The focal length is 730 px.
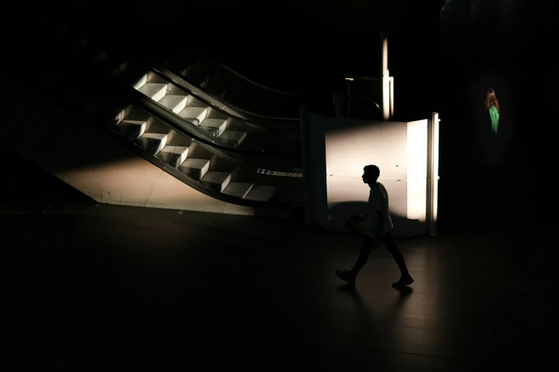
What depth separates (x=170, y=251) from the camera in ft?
31.2

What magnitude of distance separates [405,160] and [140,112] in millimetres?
5001

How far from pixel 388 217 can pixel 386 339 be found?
153 cm

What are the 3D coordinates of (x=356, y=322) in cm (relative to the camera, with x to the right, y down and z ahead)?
(76, 135, 718)

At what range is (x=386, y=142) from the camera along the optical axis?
9550 millimetres

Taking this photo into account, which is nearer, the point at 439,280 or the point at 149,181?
the point at 439,280

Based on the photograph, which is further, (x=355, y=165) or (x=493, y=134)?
(x=493, y=134)

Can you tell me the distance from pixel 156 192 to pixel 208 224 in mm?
1338

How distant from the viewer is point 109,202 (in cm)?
1183

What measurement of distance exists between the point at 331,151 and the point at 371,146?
0.59 m

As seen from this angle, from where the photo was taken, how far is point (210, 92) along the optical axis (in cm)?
1462

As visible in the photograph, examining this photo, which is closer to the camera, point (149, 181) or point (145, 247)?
point (145, 247)

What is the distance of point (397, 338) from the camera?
22.3 feet

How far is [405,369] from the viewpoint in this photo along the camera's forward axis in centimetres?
618

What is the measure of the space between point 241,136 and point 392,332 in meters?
7.28

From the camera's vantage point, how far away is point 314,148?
1031 cm

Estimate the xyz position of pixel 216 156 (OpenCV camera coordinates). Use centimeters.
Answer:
(-104, -48, 1200)

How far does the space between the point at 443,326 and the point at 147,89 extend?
8.72 m

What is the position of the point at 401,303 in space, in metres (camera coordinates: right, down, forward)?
(1.28, 1.23, 7.61)

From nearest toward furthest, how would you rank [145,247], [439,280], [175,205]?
[439,280] → [145,247] → [175,205]

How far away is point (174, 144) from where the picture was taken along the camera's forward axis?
12218mm

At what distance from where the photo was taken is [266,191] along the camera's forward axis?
1159cm

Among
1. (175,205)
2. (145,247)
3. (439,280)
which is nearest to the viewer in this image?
(439,280)
